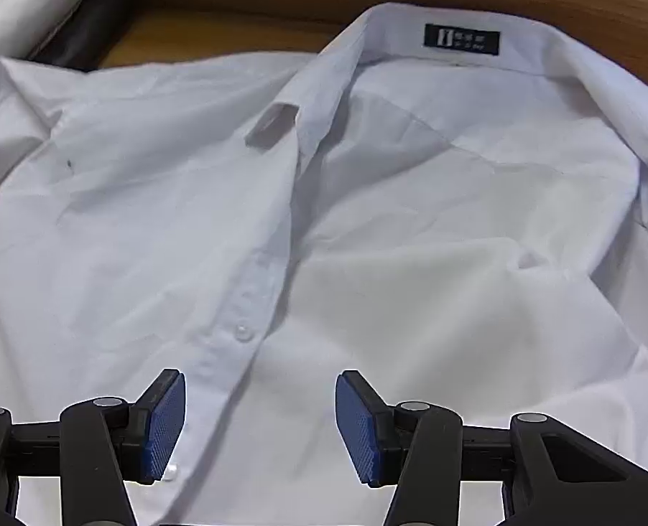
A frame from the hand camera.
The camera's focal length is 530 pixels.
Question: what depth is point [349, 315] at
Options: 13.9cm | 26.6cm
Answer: 26.6cm

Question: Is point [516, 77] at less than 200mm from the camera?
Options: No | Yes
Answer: No

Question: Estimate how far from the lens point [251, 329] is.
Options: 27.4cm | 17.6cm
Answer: 27.4cm

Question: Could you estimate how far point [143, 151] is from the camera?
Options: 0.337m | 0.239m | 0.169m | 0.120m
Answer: 0.337m

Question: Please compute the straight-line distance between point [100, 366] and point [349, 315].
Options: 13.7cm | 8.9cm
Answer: 13.7cm

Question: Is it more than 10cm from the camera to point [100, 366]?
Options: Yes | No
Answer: Yes

